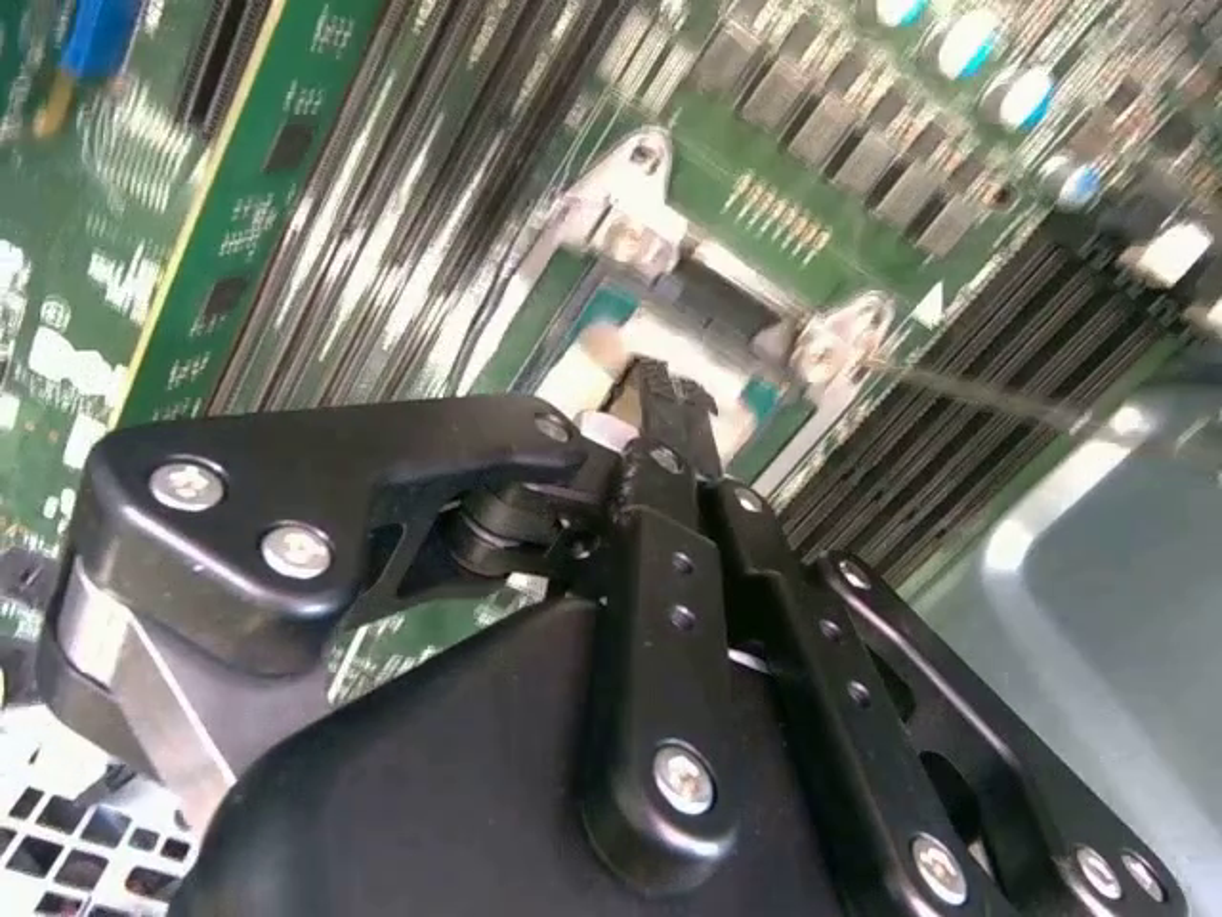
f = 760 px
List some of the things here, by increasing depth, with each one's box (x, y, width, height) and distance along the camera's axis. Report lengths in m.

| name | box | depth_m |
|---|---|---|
| green RAM module | [118, 0, 268, 424] | 0.108 |
| black memory slot | [176, 0, 93, 139] | 0.120 |
| silver capacitor | [922, 8, 80, 72] | 0.123 |
| green motherboard | [0, 0, 1220, 554] | 0.124 |
| silver capacitor | [980, 67, 76, 65] | 0.127 |
| silver capacitor | [1041, 153, 63, 59] | 0.135 |
| white perforated metal grille | [0, 707, 197, 210] | 0.232 |

